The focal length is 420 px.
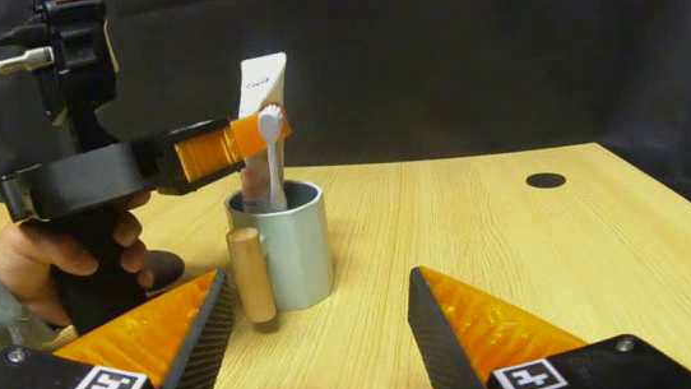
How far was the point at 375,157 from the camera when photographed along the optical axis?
0.632m

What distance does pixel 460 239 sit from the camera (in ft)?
1.316

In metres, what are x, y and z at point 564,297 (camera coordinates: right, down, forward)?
(0.172, 0.103, 0.284)

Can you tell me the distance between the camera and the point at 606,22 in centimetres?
44.9

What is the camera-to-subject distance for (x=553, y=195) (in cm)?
44.6

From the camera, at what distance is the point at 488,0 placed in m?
0.464

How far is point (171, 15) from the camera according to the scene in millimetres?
537

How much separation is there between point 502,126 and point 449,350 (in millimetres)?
533

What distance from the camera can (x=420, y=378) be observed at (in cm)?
23.8

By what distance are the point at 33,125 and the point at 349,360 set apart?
84.4 centimetres

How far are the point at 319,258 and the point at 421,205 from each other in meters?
0.218

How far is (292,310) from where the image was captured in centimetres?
31.9

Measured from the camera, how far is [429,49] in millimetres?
519

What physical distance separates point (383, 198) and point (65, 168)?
41.4cm

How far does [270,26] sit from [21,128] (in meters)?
0.651

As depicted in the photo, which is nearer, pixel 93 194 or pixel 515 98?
pixel 93 194

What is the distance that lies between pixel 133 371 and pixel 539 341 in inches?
4.34

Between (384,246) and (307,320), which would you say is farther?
(384,246)

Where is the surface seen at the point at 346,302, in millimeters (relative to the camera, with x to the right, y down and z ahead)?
(2, 103, 328)

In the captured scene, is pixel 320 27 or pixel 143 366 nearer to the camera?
pixel 143 366

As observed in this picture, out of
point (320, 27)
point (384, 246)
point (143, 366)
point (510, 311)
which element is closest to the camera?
point (143, 366)

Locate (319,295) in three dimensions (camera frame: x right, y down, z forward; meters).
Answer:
(-0.019, 0.093, 0.320)

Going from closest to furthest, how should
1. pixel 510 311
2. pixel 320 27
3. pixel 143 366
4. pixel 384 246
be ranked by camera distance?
pixel 143 366
pixel 510 311
pixel 384 246
pixel 320 27
